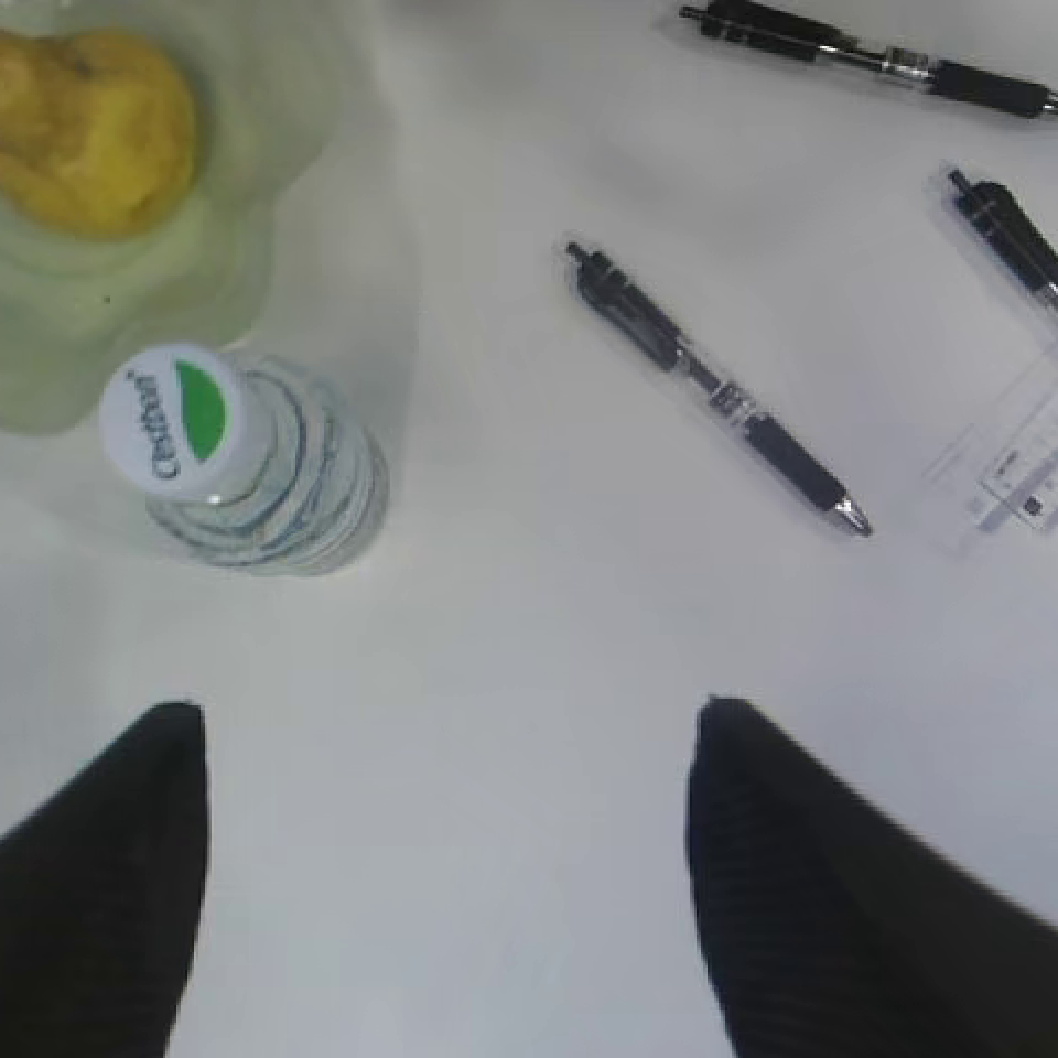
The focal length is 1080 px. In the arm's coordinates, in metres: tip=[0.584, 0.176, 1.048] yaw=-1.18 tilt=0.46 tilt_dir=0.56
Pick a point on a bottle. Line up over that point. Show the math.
Bottle: pixel (247, 461)
Going straight down, the gripper lands at: (500, 646)
Gap right in the image ≈ -0.051 m
Gap up in the image ≈ 0.047 m
Image right, in the arm's axes = (cos(yaw), sin(yaw)) = (cos(-1.18), sin(-1.18)) = (0.381, -0.925)
Image up, in the arm's axes = (-sin(yaw), cos(yaw)) = (0.925, 0.381)
Move = gap right × image right + gap up × image up = -0.051 × (0.381, -0.925) + 0.047 × (0.925, 0.381) = (0.024, 0.065) m
Target = tip + move = (0.584, 0.176) + (0.024, 0.065) = (0.608, 0.241) m
Length of the move = √(0.024² + 0.065²) = 0.069 m
Already lined up (within 0.02 m)? 0.069 ≥ 0.02, so no
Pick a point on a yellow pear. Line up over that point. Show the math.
Yellow pear: pixel (82, 115)
Going straight down, the gripper lands at: (500, 646)
Gap right in the image ≈ -0.133 m
Gap up in the image ≈ 0.169 m
Image right, in the arm's axes = (cos(yaw), sin(yaw)) = (cos(-1.18), sin(-1.18)) = (0.381, -0.925)
Image up, in the arm's axes = (-sin(yaw), cos(yaw)) = (0.925, 0.381)
Move = gap right × image right + gap up × image up = -0.133 × (0.381, -0.925) + 0.169 × (0.925, 0.381) = (0.106, 0.187) m
Target = tip + move = (0.584, 0.176) + (0.106, 0.187) = (0.690, 0.363) m
Length of the move = √(0.106² + 0.187²) = 0.215 m
Already lined up (within 0.02 m)? 0.215 ≥ 0.02, so no
